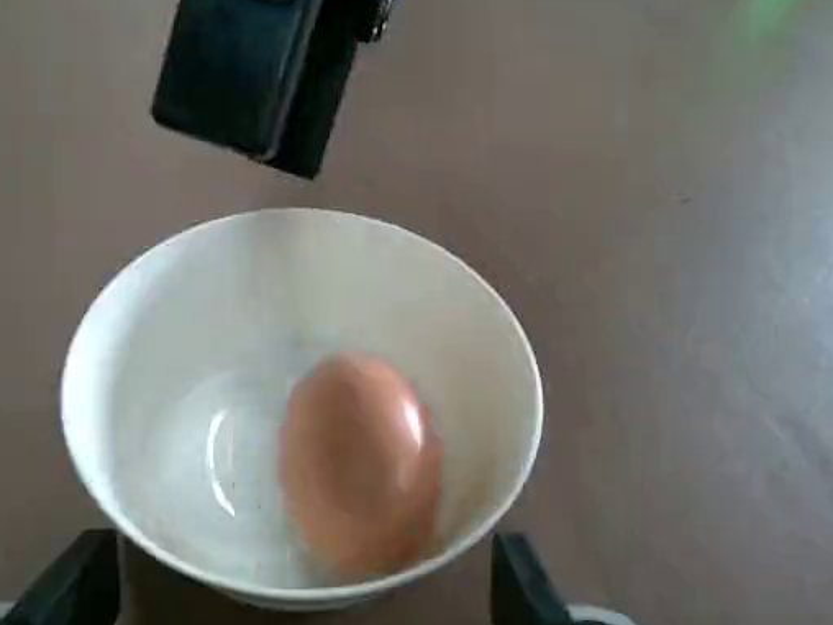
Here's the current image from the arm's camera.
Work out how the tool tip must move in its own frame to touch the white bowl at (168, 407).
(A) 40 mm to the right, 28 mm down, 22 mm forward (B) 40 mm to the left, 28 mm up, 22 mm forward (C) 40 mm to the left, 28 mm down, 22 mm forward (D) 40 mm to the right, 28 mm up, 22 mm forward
(B) 40 mm to the left, 28 mm up, 22 mm forward
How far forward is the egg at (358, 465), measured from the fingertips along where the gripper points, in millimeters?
11 mm
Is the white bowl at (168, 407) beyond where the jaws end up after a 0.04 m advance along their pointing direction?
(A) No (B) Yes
(A) No
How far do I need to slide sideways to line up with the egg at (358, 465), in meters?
0.012 m to the right
